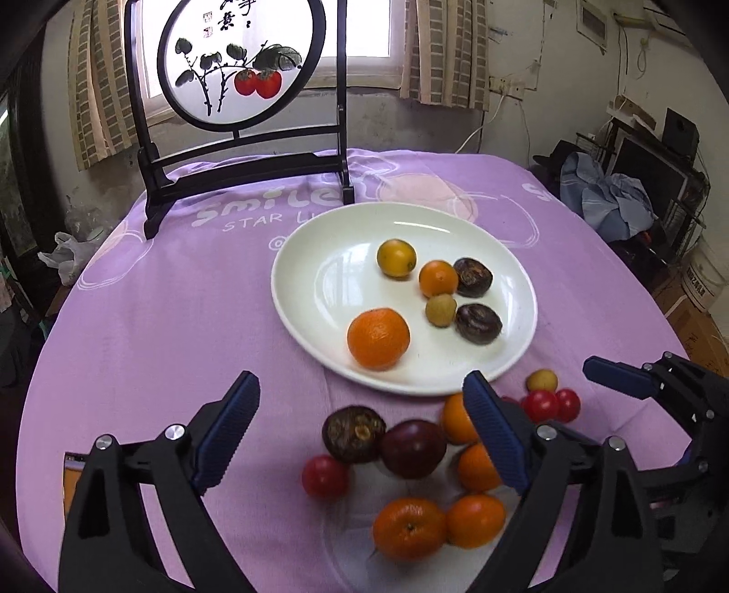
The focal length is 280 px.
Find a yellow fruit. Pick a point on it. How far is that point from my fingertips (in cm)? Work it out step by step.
Where the fingertips would meet: at (359, 373), depth: about 13.1 cm
Yellow fruit: at (396, 256), depth: about 26.2 cm
Forward = object depth - fingertip depth = 26.2 - 13.1 = 13.1 cm
Right of the fingertips: about 3.4 cm
Down from the fingertips: about -7.7 cm
Total distance = sqrt(forward^2 + right^2 + down^2) = sqrt(13.1^2 + 3.4^2 + (-7.7)^2) = 15.6 cm
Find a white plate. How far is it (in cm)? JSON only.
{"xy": [327, 277], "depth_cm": 28.0}
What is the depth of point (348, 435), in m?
0.162
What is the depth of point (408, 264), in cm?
26.3
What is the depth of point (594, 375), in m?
0.131
